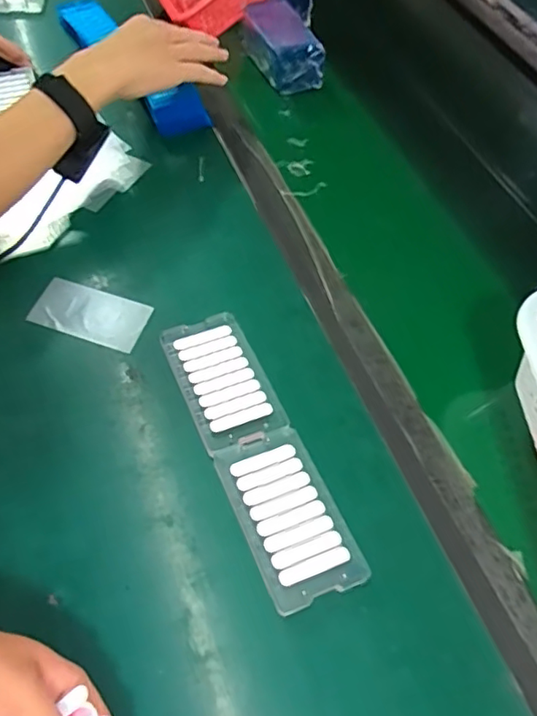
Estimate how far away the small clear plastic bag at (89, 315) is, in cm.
51.9
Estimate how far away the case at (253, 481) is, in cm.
44.4
